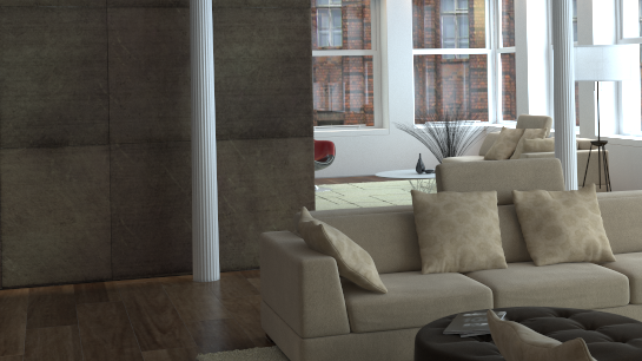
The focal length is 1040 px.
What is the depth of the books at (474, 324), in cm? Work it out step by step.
Opposite edges: (443, 333), (505, 311)
Actual span: about 28.8 cm
Apparent span = sqrt((505 - 443)^2 + (333 - 311)^2) = 66 px
Depth = focal length * actual span / apparent span = 1040 * 28.8 / 66 = 453.8 cm
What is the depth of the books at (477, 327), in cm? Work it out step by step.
Opposite edges: (451, 321), (504, 319)
Actual span: about 23.0 cm
Apparent span = sqrt((504 - 451)^2 + (321 - 319)^2) = 53 px
Depth = focal length * actual span / apparent span = 1040 * 23.0 / 53 = 451.3 cm
